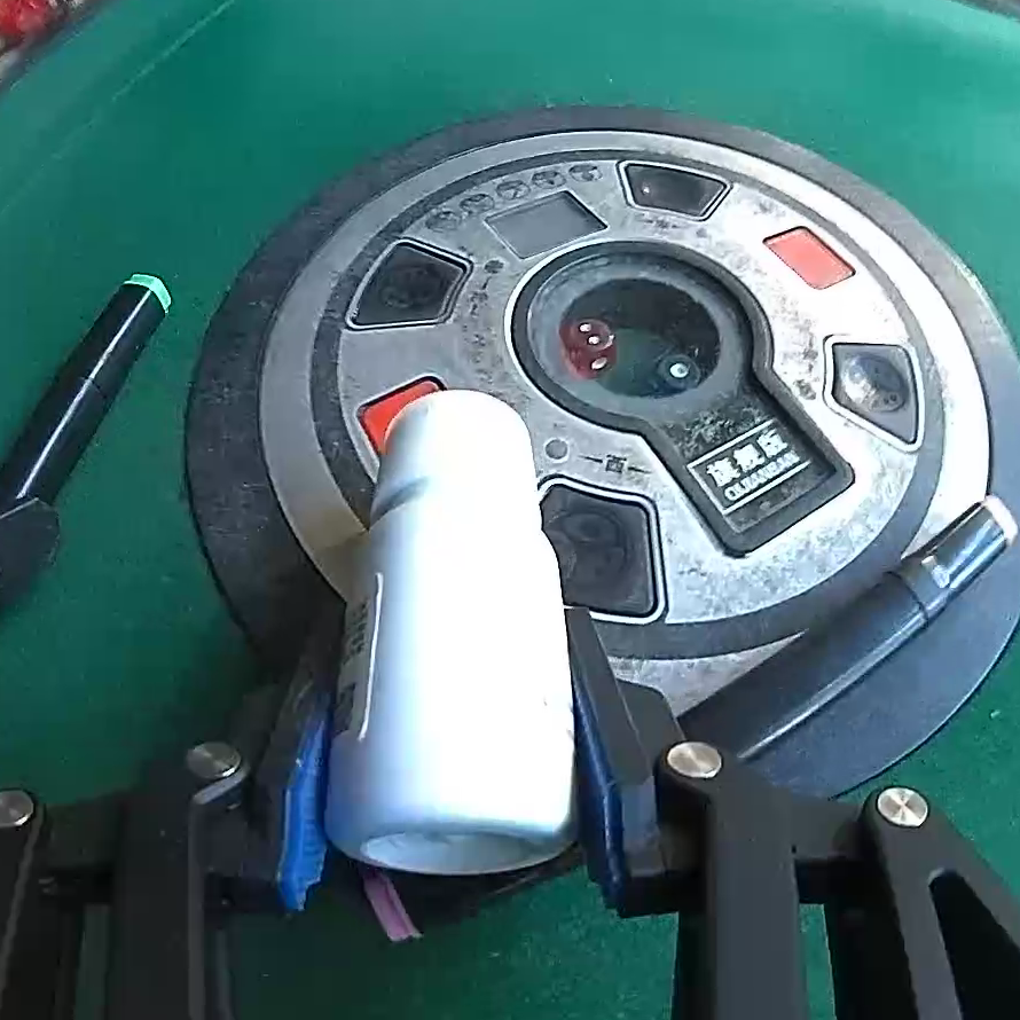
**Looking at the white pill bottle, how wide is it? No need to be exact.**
3 centimetres

